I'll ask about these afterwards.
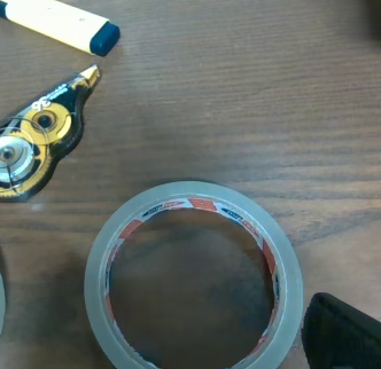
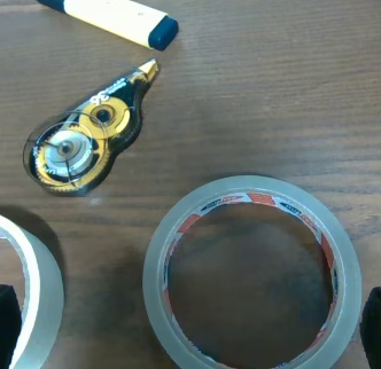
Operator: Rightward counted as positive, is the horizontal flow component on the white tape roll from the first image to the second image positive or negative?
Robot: positive
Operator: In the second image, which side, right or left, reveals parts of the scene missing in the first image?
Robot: left
